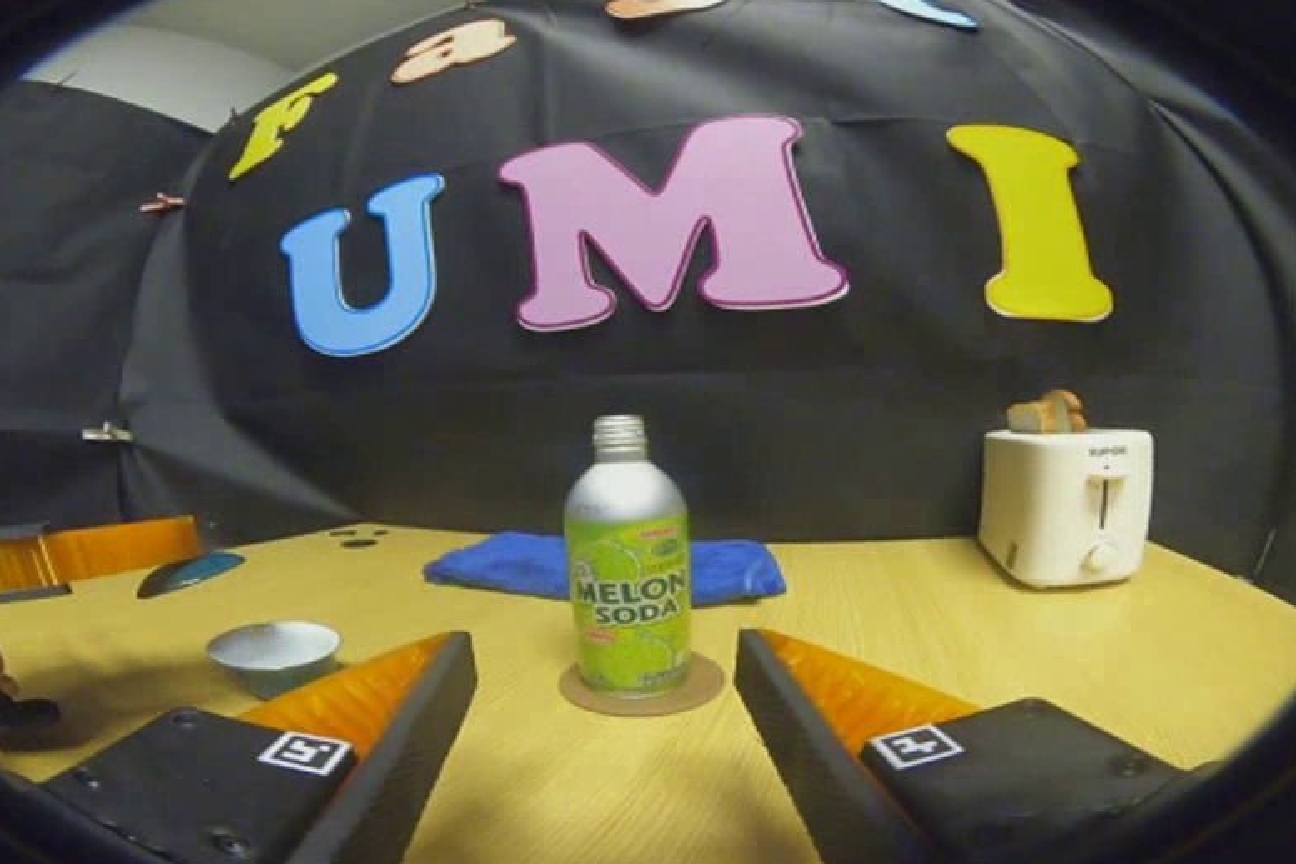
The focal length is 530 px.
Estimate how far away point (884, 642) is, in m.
0.319
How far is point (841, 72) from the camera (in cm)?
44.8
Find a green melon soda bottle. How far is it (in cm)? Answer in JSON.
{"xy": [631, 587], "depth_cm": 26.9}
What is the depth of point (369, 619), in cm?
44.9
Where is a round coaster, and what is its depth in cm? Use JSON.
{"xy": [704, 676], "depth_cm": 31.3}
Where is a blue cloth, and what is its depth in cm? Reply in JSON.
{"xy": [511, 562], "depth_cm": 56.0}
